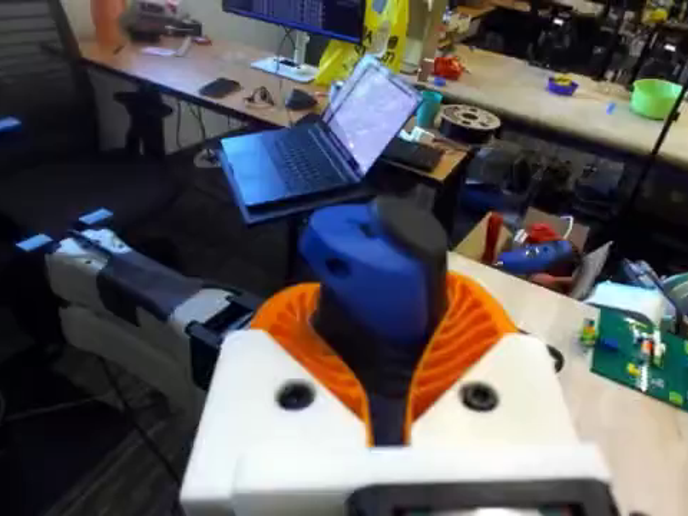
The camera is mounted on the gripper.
Prompt: which of the spot at pixel <508, 209> and the spot at pixel <488, 222> does the camera see from farther away
Response: the spot at pixel <508, 209>

Prompt: What is the true 3D distance from the spot at pixel <508, 209> to the spot at pixel <254, 53> (feet)?
Response: 4.8ft

Prompt: 0.9ft — is the spot at pixel <644, 412> closer than that to the camera?
Response: nope

Prompt: camera to the spot at pixel <254, 53> distance pls
(in feet)
Response: 6.9ft

Prompt: Which one is deeper in the image, the spot at pixel <247, 36> or the spot at pixel <681, 258>?
Response: the spot at pixel <247, 36>

Prompt: How far is the spot at pixel <293, 33> from me, looking through this camera (feet)?
Response: 6.6ft

Prompt: Distance, the spot at pixel <681, 258> to the spot at pixel <247, 36> (feet)?
Response: 7.8ft

